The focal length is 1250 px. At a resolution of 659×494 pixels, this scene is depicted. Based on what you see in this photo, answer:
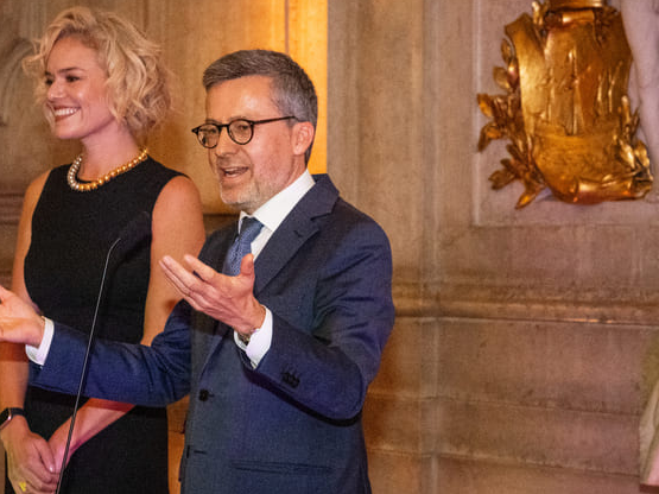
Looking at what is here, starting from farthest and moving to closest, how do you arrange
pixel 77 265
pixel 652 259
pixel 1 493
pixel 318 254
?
pixel 1 493
pixel 652 259
pixel 77 265
pixel 318 254

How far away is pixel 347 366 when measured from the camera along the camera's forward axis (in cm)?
222

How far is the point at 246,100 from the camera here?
2515mm

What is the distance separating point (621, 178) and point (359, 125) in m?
0.92

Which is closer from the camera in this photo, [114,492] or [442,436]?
[114,492]

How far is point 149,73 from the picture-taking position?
3.26m

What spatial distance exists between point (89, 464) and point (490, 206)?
5.38 feet

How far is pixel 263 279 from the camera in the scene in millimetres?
2438

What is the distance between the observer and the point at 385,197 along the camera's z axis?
4241 mm

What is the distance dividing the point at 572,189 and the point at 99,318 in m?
1.59

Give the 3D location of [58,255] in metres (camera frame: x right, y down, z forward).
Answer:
(-0.70, 0.02, 3.19)

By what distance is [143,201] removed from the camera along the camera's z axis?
3.16m

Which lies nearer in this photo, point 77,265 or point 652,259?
point 77,265

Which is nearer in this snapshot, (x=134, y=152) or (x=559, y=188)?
(x=134, y=152)

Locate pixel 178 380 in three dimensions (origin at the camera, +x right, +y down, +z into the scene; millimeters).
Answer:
(-326, 290, 2696)

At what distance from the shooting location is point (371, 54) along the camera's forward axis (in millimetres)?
4288

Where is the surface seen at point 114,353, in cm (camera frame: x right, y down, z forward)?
(-45, 22, 259)

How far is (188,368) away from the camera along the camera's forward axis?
2702 millimetres

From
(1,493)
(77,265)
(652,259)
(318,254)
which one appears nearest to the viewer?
(318,254)

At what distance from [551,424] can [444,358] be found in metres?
0.43

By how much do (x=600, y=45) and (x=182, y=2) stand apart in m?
1.63

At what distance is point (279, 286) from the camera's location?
2418mm

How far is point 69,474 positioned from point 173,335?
71 cm
